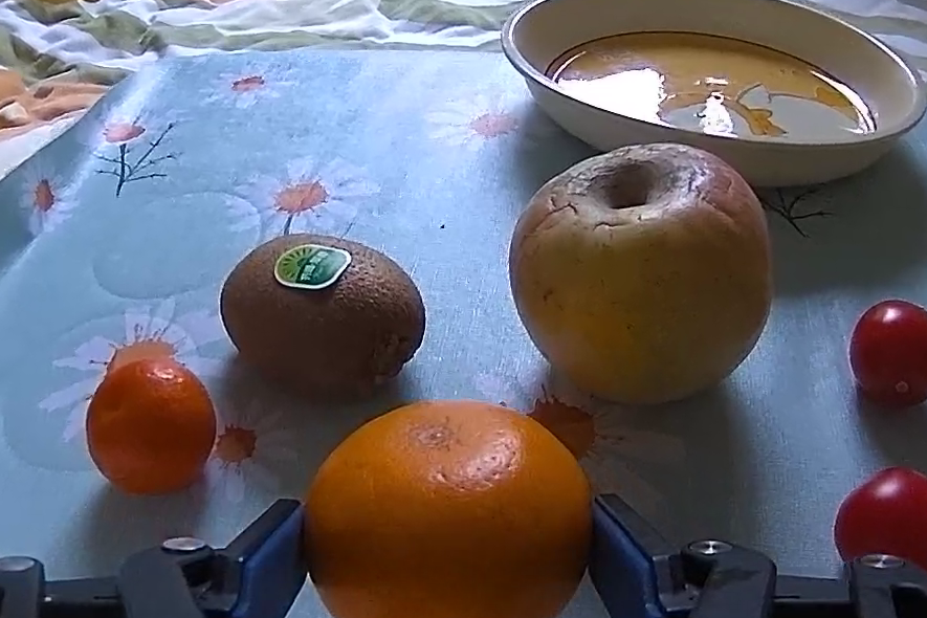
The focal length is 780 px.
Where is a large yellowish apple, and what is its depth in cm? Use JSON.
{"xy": [639, 271], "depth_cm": 18.1}
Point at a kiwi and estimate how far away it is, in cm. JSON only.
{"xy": [324, 315], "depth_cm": 20.6}
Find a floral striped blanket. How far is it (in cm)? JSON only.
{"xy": [63, 0], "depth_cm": 103.5}
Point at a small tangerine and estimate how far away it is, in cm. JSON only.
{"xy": [150, 425], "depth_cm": 18.8}
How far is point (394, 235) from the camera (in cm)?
28.7
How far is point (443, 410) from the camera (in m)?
0.149
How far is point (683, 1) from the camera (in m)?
0.402
